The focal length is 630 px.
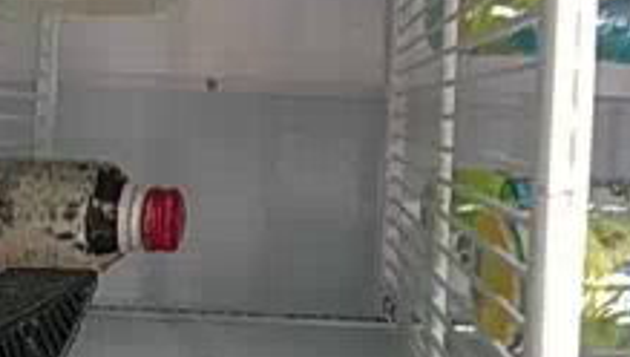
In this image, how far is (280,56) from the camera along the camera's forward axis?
507mm

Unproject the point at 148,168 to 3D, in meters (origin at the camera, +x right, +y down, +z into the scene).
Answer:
(-0.138, -0.009, 0.520)

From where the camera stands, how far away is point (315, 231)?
52.5 cm

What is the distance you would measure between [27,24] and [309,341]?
0.322 meters

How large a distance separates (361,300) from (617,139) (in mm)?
260

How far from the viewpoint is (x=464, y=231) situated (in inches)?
11.20

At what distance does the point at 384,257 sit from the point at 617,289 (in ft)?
0.944

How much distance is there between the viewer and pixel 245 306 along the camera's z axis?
52.8 centimetres

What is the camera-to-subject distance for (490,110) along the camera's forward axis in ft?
1.712

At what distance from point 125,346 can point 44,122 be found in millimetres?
195

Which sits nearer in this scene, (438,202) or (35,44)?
(438,202)

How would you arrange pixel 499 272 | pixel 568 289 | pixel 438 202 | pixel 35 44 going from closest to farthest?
pixel 568 289, pixel 499 272, pixel 438 202, pixel 35 44

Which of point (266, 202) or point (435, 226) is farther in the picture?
point (266, 202)

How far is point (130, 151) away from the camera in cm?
51.8

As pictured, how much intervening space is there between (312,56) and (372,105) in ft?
0.211

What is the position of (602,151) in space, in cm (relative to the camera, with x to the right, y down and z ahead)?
(24.8, -2.4, 53.8)

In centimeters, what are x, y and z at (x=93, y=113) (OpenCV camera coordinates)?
(-18.3, -5.4, 51.4)

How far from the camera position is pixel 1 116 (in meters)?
0.449

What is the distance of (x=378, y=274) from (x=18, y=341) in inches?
15.80

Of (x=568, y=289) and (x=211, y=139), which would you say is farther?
(x=211, y=139)

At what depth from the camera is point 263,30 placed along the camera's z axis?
50.4 centimetres

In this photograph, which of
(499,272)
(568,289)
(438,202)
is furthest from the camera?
(438,202)

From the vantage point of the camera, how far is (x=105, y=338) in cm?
44.7
